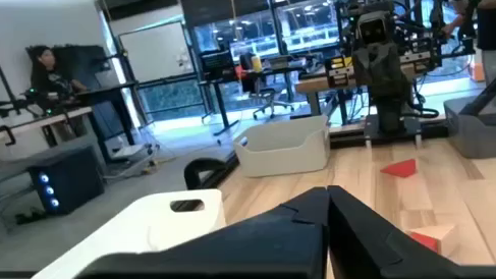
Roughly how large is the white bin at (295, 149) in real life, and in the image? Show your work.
True size ~ 19.3 cm
Edge pixels: (237, 155), (329, 141)
Apparent size = sqrt((329 - 237)**2 + (155 - 141)**2) = 93 px
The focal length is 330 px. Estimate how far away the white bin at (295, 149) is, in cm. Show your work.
Depth = focal length * true size / apparent size = 330 * 19.3 / 93 = 68.5 cm
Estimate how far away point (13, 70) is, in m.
3.464
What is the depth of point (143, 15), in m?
4.390
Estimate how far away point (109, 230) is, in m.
0.423
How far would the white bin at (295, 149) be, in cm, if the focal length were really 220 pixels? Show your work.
Depth = focal length * true size / apparent size = 220 * 19.3 / 93 = 45.7 cm
